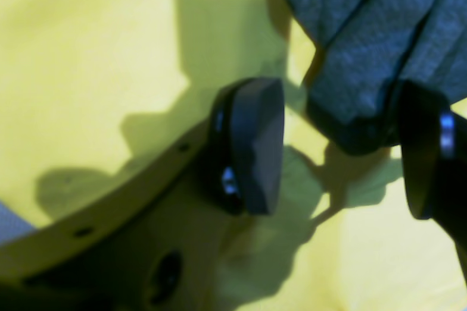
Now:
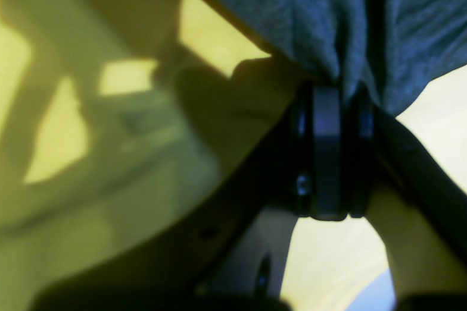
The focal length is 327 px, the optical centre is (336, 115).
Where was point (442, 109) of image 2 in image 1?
out of view
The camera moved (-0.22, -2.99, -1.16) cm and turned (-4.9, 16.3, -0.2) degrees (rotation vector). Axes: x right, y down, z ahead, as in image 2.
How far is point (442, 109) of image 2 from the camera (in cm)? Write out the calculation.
In image 1: out of view, so can't triangulate
Estimated depth: about 26.3 cm
